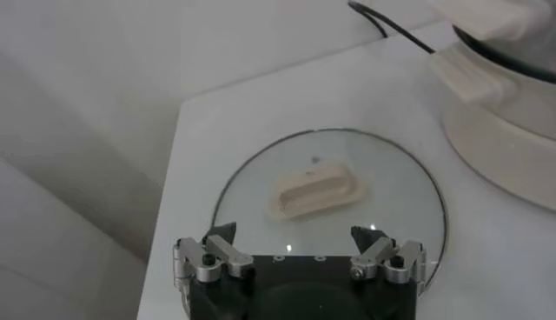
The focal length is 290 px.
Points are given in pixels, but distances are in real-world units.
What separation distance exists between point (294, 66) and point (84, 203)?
0.633m

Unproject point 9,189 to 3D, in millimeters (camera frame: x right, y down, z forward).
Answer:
(-468, 42, 494)

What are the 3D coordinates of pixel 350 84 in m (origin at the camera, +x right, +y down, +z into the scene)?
(0.126, -0.138, 0.497)

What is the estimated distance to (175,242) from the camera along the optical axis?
0.376 m

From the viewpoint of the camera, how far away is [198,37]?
1.694 ft

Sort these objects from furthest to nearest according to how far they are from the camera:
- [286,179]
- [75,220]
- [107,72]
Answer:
[75,220]
[107,72]
[286,179]

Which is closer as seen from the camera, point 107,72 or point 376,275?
point 376,275

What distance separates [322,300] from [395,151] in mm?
288

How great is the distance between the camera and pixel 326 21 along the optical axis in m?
0.532

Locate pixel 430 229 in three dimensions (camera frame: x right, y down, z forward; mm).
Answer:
(157, 66, 294)

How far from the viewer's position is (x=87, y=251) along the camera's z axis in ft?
1.963

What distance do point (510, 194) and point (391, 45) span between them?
360 mm

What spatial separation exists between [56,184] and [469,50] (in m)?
0.840

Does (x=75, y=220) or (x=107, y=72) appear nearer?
(x=107, y=72)

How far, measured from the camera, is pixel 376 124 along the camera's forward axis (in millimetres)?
416

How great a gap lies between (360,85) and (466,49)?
0.234m

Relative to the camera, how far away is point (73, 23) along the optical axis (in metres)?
0.470

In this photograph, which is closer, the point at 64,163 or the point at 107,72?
the point at 107,72

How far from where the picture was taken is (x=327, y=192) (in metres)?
0.315

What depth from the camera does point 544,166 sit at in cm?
25.1

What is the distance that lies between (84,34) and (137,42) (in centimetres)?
8.3

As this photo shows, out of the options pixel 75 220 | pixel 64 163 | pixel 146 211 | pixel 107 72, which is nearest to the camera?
pixel 107 72

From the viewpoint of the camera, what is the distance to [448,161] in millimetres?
344
